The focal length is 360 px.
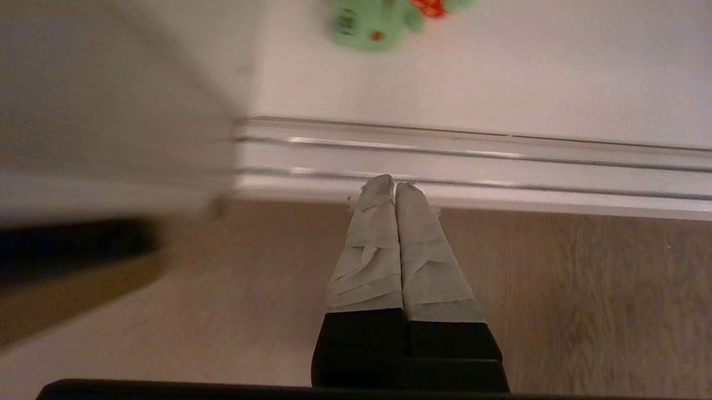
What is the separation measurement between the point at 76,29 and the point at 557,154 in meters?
0.525

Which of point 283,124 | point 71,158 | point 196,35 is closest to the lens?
point 71,158

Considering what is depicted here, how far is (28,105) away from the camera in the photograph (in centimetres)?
15.1

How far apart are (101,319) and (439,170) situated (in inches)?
20.38

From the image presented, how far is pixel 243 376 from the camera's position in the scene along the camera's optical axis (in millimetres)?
527

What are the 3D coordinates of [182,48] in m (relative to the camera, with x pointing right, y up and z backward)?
(-0.129, 0.116, -0.266)

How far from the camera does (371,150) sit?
475mm

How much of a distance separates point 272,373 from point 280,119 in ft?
1.193

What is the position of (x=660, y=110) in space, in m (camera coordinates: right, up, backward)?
(0.430, 0.134, -0.505)

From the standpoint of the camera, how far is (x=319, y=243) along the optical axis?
0.536m

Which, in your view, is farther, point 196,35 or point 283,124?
point 283,124

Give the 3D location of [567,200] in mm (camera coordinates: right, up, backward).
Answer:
(296, 6, -504)

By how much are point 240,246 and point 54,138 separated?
36.5 cm

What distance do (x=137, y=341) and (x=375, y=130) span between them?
0.448 m

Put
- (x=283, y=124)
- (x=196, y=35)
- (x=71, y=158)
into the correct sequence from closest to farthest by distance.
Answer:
1. (x=71, y=158)
2. (x=196, y=35)
3. (x=283, y=124)

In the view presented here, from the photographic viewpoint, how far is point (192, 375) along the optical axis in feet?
1.703

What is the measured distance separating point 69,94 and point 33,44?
0.028 m

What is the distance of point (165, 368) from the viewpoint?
51.5cm

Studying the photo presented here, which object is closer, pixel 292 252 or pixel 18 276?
pixel 18 276

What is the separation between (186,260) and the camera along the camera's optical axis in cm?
51.7

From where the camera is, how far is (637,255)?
0.584 meters

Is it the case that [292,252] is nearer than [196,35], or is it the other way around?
[196,35]

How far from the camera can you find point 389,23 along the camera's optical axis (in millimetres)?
404
